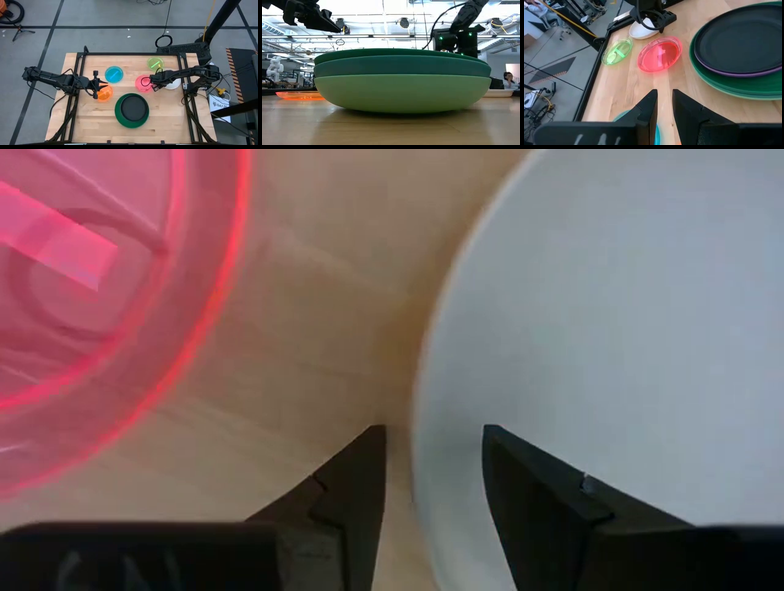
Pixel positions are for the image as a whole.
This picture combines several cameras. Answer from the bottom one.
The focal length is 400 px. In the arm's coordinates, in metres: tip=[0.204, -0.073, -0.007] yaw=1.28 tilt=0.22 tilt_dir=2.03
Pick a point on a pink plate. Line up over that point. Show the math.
Pink plate: at (85, 284)
Spot straight below the gripper: (430, 439)
Offset right in the image ≈ -0.077 m
Offset up in the image ≈ 0.042 m
Image right, in the arm's axes = (cos(yaw), sin(yaw)) = (cos(1.28), sin(1.28)) = (0.287, 0.958)
Image up, in the arm's axes = (-sin(yaw), cos(yaw)) = (-0.958, 0.287)
Move = offset right × image right + offset up × image up = -0.077 × (0.287, 0.958) + 0.042 × (-0.958, 0.287) = (-0.062, -0.062) m
Target = tip + move = (0.204, -0.073) + (-0.062, -0.062) = (0.142, -0.135) m
Distance to move = √((-0.062)² + (-0.062)²) = 0.088 m
Lined up before the move (within 0.02 m)? 0.088 ≥ 0.02, so no
